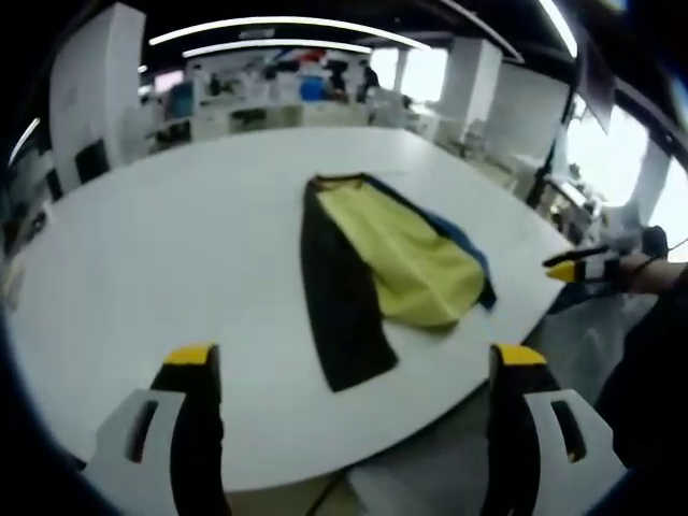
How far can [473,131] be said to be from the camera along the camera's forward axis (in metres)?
3.33

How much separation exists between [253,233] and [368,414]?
0.34 meters

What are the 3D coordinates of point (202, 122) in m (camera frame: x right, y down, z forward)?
(-1.428, -1.235, 1.568)

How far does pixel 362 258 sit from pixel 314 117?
7.497 ft

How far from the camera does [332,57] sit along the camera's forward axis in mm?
3692

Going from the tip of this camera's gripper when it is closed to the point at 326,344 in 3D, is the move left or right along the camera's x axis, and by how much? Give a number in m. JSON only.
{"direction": "left", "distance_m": 0.029}

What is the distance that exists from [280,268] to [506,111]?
5.09m

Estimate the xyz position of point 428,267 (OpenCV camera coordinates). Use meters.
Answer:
(0.127, 0.026, 0.372)

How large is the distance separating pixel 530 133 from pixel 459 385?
484.2cm

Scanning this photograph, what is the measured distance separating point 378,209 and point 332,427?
41.9 centimetres

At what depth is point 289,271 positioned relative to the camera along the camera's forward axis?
338mm

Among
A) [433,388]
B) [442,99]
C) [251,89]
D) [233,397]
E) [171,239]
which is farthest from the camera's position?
[442,99]

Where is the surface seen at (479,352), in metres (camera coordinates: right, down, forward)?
(0.180, 0.142, 0.266)

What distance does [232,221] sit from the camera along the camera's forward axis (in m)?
0.41

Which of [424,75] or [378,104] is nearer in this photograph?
[378,104]

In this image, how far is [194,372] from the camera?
0.07 metres

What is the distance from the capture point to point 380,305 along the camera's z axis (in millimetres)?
301

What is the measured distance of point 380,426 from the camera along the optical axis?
191 millimetres

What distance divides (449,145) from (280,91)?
112.89 inches

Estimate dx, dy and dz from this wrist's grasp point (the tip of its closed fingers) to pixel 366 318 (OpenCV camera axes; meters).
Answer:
(0.020, 0.035, 0.162)

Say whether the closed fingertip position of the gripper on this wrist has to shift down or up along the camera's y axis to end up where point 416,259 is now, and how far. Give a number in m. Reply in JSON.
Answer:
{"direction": "up", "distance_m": 0.037}

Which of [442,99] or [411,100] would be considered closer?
[411,100]

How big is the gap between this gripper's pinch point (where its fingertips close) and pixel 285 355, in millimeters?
157

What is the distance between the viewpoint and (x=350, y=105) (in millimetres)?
2162

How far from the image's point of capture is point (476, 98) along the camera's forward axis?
3034 millimetres

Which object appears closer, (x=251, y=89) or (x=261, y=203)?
(x=261, y=203)

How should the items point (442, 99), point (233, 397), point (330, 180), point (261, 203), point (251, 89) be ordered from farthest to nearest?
point (442, 99) > point (251, 89) > point (330, 180) > point (261, 203) > point (233, 397)
